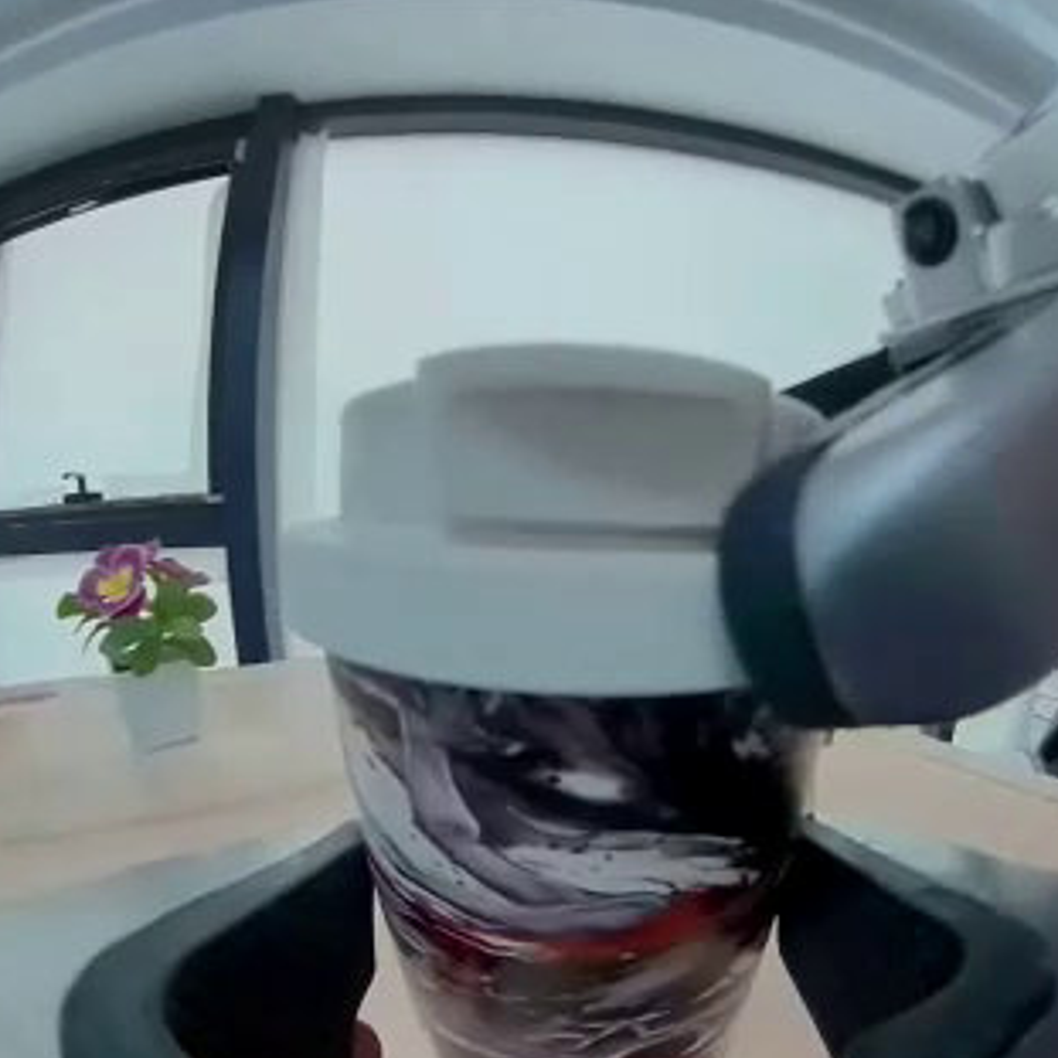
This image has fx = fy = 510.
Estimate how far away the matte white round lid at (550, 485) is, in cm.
5.6
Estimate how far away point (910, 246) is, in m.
0.10
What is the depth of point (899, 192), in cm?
96.9
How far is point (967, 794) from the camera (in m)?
0.28
